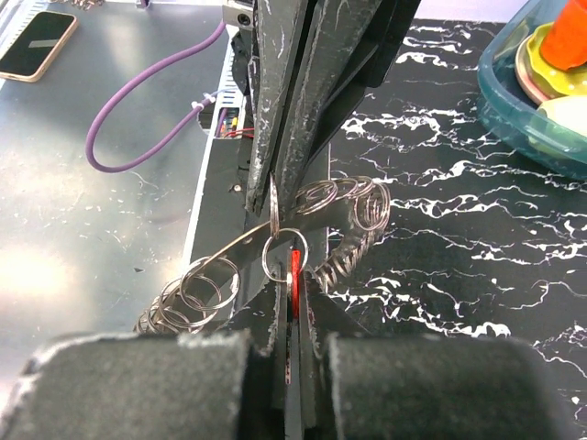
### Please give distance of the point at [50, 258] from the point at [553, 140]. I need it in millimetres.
Approximately 611 mm.

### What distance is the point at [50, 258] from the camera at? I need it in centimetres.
Its depth is about 42.4 cm.

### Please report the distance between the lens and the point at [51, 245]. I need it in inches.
About 17.0 in from the camera.

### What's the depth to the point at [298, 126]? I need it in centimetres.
Approximately 11.1 cm.

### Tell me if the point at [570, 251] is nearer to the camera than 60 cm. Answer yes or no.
Yes.

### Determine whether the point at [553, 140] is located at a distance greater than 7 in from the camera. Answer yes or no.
Yes.

